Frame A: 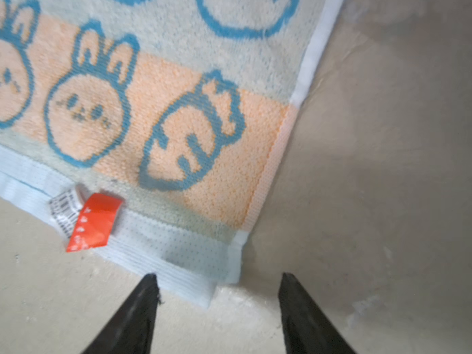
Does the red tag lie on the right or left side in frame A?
Left
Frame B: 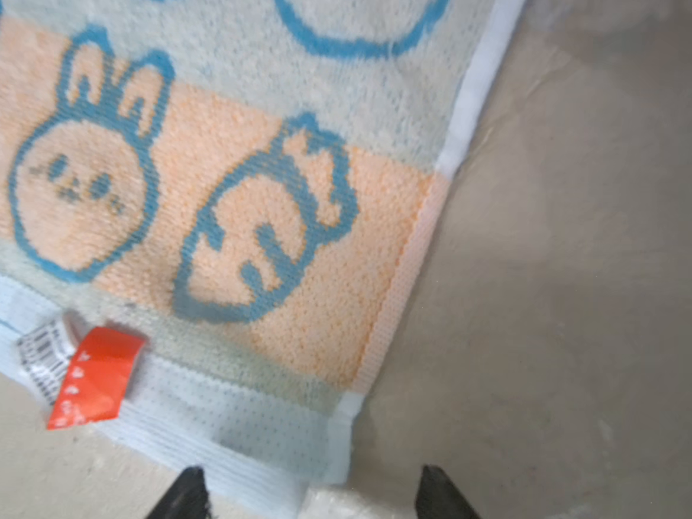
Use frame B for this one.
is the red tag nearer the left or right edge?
Left
